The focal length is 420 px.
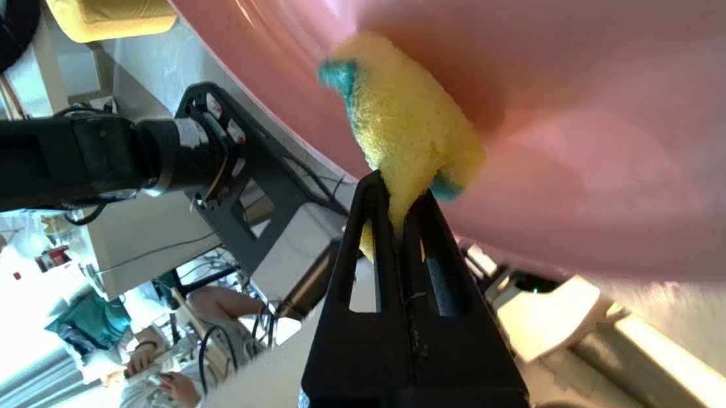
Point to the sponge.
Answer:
(403, 125)

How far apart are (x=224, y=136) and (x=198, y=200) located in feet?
0.312

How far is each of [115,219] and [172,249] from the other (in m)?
0.244

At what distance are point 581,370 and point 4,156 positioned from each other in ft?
4.605

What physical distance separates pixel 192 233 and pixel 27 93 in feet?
2.441

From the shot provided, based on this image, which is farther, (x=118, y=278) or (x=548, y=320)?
(x=118, y=278)

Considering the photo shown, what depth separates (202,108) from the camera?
0.511 meters

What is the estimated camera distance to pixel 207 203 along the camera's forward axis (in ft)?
1.764

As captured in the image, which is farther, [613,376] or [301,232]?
[613,376]

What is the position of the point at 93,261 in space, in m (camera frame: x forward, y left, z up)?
(1.446, 0.954, -0.203)

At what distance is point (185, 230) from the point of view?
5.499ft

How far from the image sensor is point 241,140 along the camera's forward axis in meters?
0.499

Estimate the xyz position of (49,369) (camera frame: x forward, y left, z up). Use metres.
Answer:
(4.328, 3.350, -1.761)

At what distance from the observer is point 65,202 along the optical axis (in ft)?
1.223

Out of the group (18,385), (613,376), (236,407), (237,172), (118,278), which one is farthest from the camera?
(18,385)

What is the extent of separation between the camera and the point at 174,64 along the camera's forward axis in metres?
2.230

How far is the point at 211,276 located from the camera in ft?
7.488

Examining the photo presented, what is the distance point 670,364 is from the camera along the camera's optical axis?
1133 millimetres
